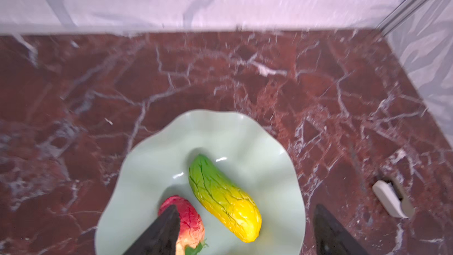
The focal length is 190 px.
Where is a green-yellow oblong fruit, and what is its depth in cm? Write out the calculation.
Location: (229, 203)
Edges: (189, 167), (259, 231)
Apparent size = √((259 − 189)² + (231 − 167)²) = 95 px
True size ≈ 11.8 cm
Distance from the camera = focal length × true size / apparent size = 190 × 11.8 / 95 = 23.6 cm
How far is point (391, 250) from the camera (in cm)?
31.8
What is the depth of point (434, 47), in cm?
51.0
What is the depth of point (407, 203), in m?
0.33
